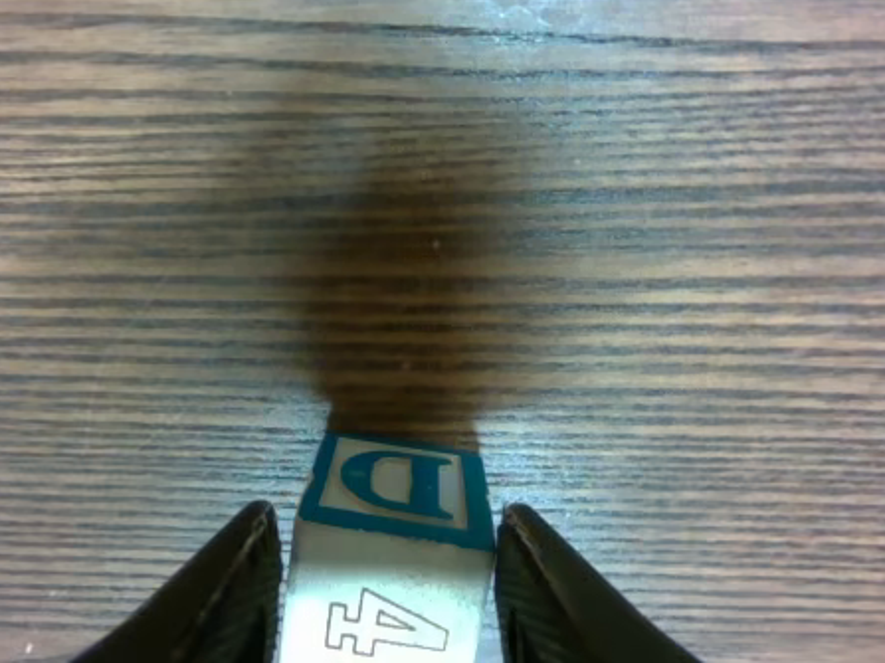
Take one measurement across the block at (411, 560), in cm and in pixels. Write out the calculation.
Real size ≈ 2.8 cm
Edge pixels: (293, 545), (490, 570)
Size in pixels = √((490 − 293)² + (570 − 545)²) = 199 px
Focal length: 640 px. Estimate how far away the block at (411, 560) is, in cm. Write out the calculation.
Distance from the camera = focal length × real size ÷ size in pixels = 640 × 2.8 ÷ 199 = 9.0 cm
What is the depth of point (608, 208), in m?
0.108
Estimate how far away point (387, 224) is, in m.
0.110
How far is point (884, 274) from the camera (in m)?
0.108
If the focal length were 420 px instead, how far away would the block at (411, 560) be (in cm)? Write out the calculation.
Distance from the camera = focal length × real size ÷ size in pixels = 420 × 2.8 ÷ 199 = 5.9 cm
